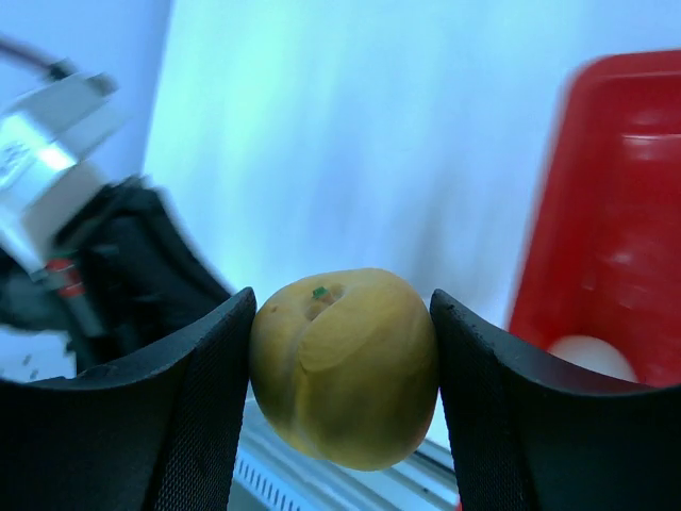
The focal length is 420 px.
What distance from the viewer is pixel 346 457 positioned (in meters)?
0.12

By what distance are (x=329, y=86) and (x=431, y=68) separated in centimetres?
12.6

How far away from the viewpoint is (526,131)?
31.9cm

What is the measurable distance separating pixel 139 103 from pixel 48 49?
150mm

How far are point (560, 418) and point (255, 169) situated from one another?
506mm

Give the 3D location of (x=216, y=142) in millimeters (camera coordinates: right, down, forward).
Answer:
(-184, -166, 593)

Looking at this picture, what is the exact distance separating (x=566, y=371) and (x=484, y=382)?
20 millimetres

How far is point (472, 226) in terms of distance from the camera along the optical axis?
0.34 metres

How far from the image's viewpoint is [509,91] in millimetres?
329

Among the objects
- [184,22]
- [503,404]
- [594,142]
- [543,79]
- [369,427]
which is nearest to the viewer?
[503,404]

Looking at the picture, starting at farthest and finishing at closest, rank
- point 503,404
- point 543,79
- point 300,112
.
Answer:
point 300,112, point 543,79, point 503,404

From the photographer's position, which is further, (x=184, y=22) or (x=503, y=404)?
(x=184, y=22)

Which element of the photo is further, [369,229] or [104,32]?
[104,32]

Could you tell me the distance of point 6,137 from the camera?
0.14m

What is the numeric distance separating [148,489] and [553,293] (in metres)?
0.25

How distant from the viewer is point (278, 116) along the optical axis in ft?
1.67

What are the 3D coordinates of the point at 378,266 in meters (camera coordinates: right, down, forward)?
(0.031, 0.008, 0.397)

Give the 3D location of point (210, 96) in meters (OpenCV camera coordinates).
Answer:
(-0.202, -0.242, 0.618)

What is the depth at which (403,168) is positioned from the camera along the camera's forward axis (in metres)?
0.39

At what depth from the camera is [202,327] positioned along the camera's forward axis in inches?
4.16

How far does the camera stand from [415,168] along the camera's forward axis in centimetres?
37.8

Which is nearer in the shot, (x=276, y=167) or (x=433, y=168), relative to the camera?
(x=433, y=168)

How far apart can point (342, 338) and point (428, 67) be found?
33.5 centimetres
